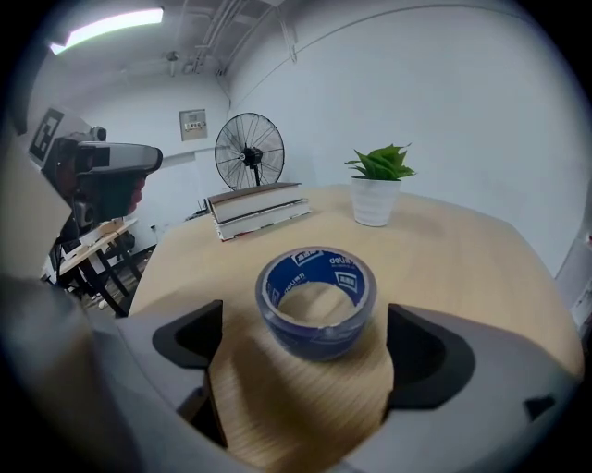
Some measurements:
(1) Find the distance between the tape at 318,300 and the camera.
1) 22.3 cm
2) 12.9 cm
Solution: 2
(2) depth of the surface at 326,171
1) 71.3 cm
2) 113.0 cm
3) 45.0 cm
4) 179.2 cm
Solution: 2
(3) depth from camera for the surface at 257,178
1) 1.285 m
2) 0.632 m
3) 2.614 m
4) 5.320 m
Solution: 1
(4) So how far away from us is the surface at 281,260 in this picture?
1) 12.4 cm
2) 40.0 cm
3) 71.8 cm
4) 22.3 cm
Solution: 1
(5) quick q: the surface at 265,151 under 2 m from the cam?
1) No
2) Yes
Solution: 2
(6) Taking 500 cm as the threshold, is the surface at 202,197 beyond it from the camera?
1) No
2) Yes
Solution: 1
